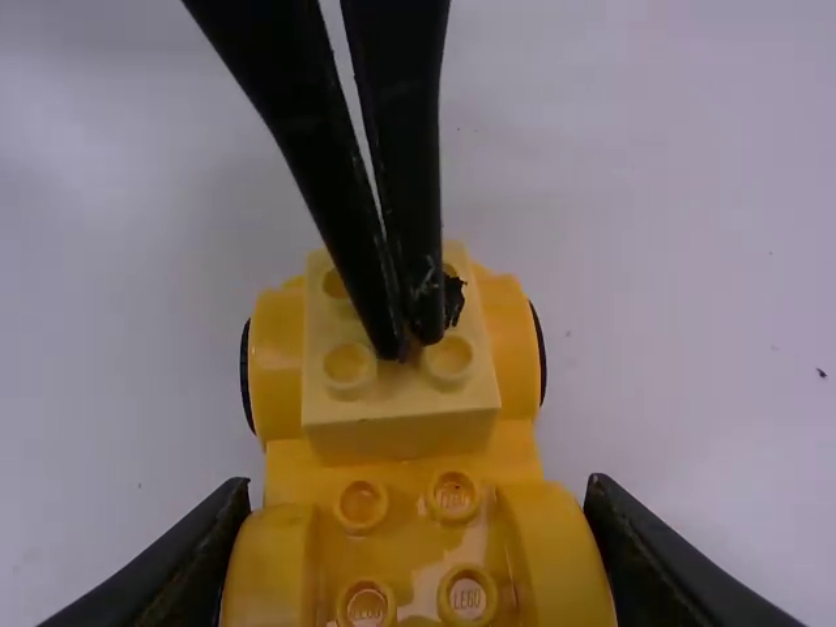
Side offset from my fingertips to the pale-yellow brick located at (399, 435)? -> 0.4 centimeters to the left
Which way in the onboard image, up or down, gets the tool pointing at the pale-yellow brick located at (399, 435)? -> up
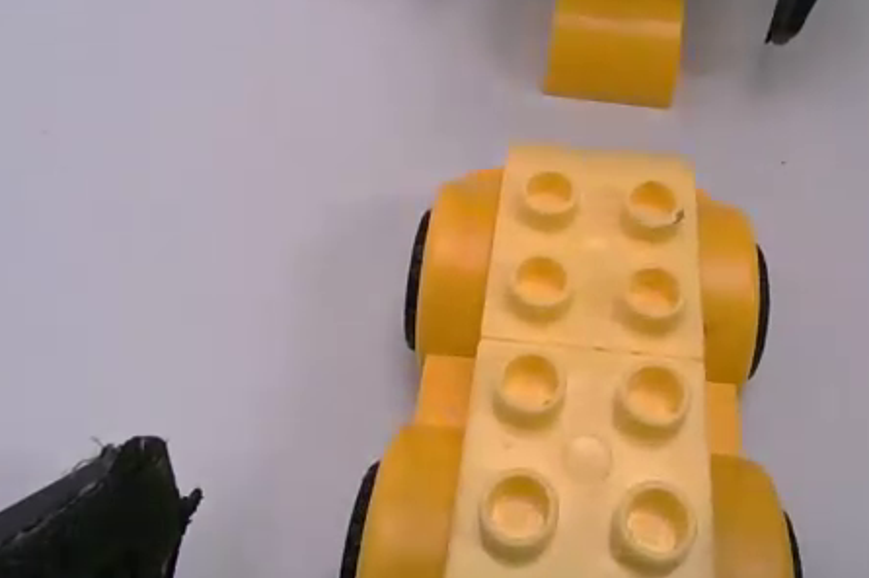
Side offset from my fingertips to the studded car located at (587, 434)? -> 0.6 centimeters to the right
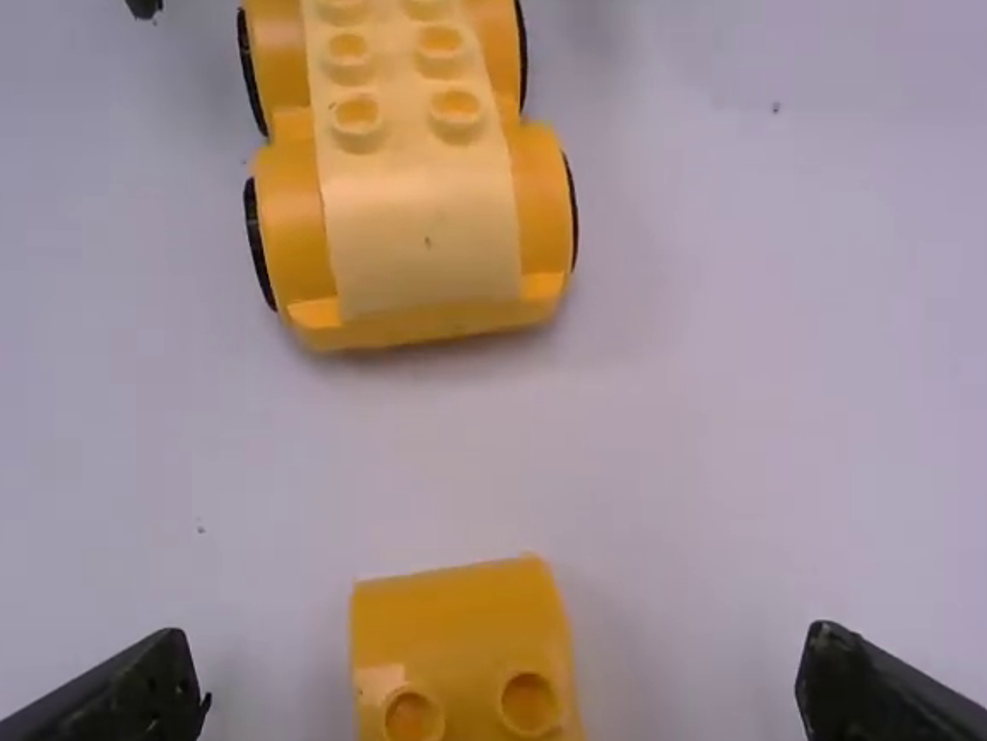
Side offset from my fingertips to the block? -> 0.5 centimeters to the left
